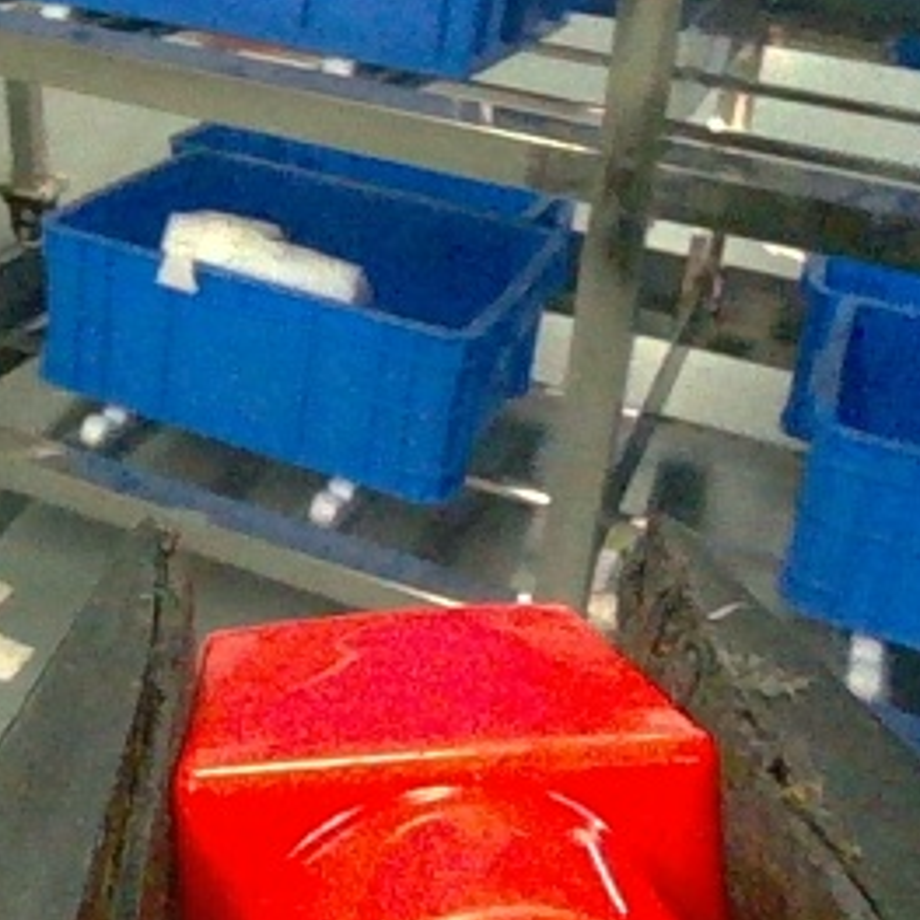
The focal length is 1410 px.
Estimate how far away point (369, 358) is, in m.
1.19
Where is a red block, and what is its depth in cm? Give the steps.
Pixel: (449, 813)
Opposite edges: (180, 837), (718, 837)
Span in pixels = 718 − 180 = 538 px
Real span ≈ 3.1 cm
Distance = focal length × real span ÷ span in pixels = 1410 × 3.1 ÷ 538 = 8.1 cm
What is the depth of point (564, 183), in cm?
89.7
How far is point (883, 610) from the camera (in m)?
1.09
